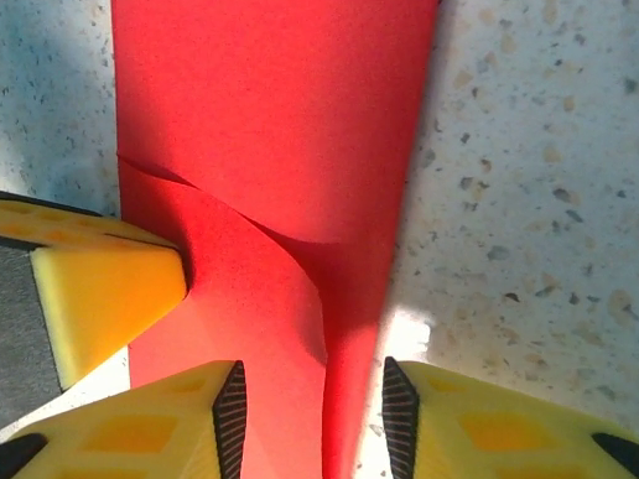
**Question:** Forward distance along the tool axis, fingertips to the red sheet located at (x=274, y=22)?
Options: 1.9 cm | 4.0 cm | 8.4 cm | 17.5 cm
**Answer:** 4.0 cm

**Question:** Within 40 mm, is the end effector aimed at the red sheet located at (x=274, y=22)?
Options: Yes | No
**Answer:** No

